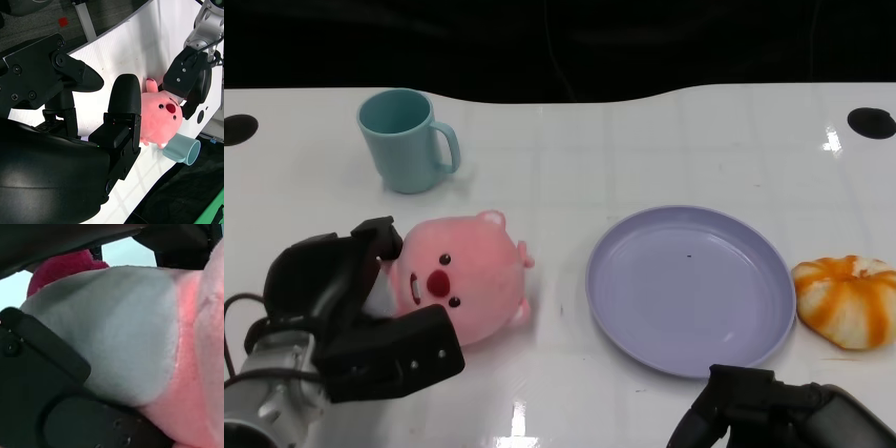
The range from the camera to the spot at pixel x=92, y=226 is 7.6 centimeters.
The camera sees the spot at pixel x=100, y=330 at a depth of 9.2 centimeters.
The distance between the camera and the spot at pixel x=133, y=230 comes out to 8.8 centimeters.
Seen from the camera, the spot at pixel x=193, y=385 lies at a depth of 8.1 centimeters.
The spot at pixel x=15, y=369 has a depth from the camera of 8.1 centimeters.
